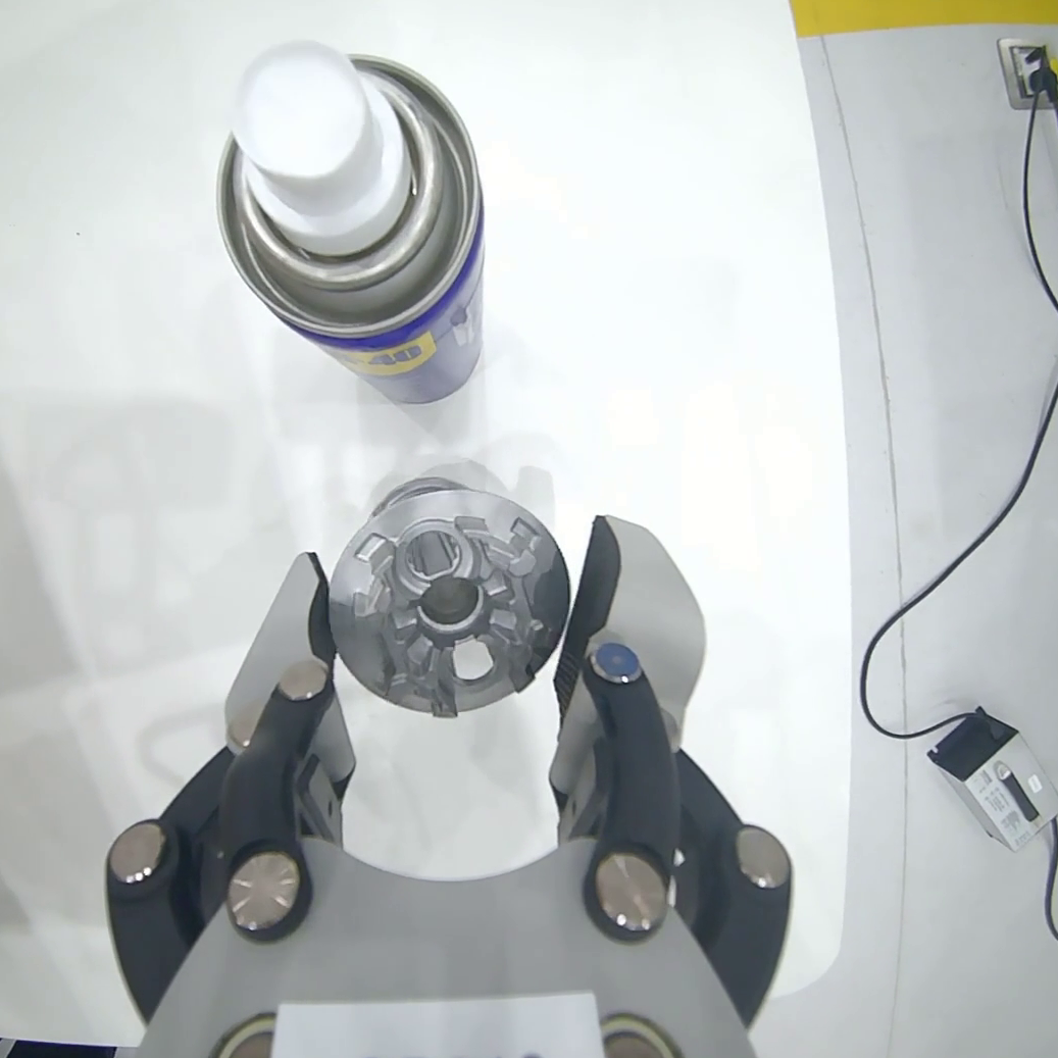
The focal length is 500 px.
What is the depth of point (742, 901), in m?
0.062
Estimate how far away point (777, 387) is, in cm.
16.9
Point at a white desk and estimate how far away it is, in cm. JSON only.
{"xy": [649, 300], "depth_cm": 16.6}
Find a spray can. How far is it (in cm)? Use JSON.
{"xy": [353, 212], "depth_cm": 6.6}
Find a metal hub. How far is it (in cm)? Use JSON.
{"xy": [445, 627], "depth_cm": 10.0}
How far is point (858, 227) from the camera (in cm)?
71.2
